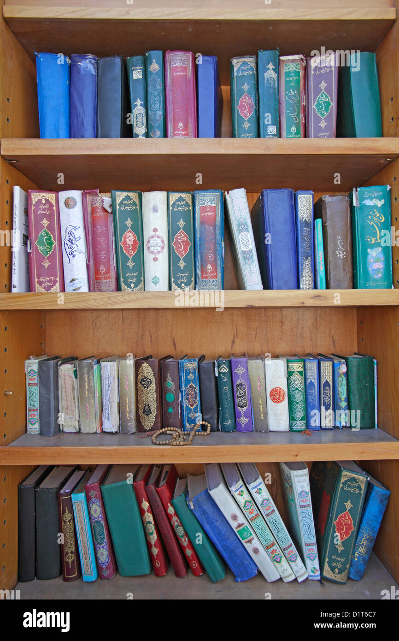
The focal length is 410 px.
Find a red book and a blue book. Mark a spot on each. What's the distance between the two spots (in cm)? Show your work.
Red book: at (149, 524), depth ≈ 85.9 cm
Blue book: at (84, 531), depth ≈ 85.2 cm
Difference in the image plane ≈ 13.6 cm
Depth difference = 85.9 − 85.2 = 0.7 cm
Straight-line distance = √(difference in the image plane² + depth difference²) = √(13.6² + 0.7²) = 13.6 cm
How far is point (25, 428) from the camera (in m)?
0.90
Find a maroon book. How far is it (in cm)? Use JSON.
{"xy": [100, 523], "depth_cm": 85.4}
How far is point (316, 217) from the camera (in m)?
0.88
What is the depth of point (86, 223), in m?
0.86
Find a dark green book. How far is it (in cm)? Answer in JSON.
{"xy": [337, 513], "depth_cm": 84.8}
